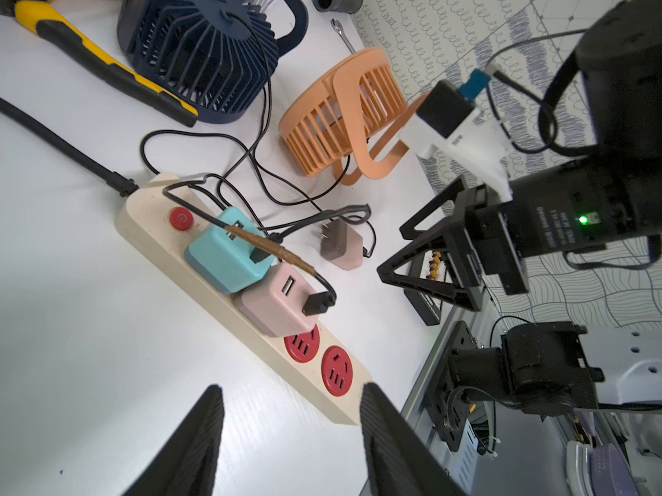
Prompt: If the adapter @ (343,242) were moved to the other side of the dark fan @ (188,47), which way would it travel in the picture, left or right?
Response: left

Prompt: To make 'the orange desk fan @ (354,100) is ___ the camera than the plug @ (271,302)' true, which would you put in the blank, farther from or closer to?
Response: farther from

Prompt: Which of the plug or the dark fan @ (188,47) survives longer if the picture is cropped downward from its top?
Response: the plug

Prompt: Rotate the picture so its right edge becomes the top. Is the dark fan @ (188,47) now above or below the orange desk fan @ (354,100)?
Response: below

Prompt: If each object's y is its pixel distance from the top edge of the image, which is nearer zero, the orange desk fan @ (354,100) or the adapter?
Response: the orange desk fan

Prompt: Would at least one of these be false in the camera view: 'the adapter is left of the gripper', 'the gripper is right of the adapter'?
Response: yes

